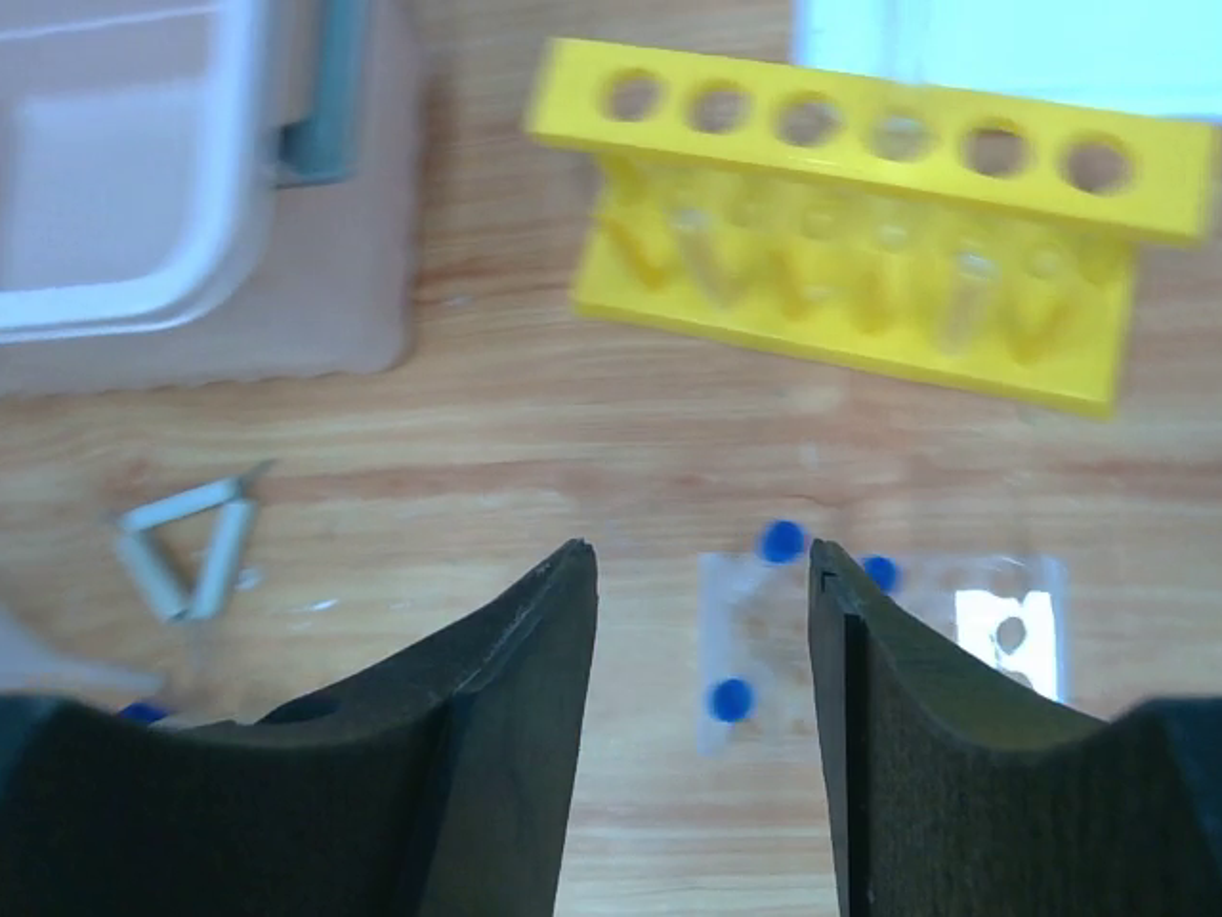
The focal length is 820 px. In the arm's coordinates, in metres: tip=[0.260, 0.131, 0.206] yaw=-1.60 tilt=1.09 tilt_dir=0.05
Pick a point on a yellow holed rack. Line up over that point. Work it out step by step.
Yellow holed rack: pixel (949, 138)
Going straight down, the gripper lands at: (792, 603)
Error right in the image ≈ 0.061 m
Error up in the image ≈ 0.146 m
Image right, in the arm's axes = (cos(yaw), sin(yaw)) = (cos(-1.60), sin(-1.60)) = (-0.029, -1.000)
Image up, in the arm's axes = (-sin(yaw), cos(yaw)) = (1.000, -0.029)
Move = error right × image right + error up × image up = 0.061 × (-0.029, -1.000) + 0.146 × (1.000, -0.029) = (0.144, -0.065) m
Goal = tip + move = (0.260, 0.131) + (0.144, -0.065) = (0.404, 0.066) m
Length of the move = √(0.144² + (-0.065)²) = 0.158 m
Already lined up (within 0.02 m)? 0.158 ≥ 0.02, so no
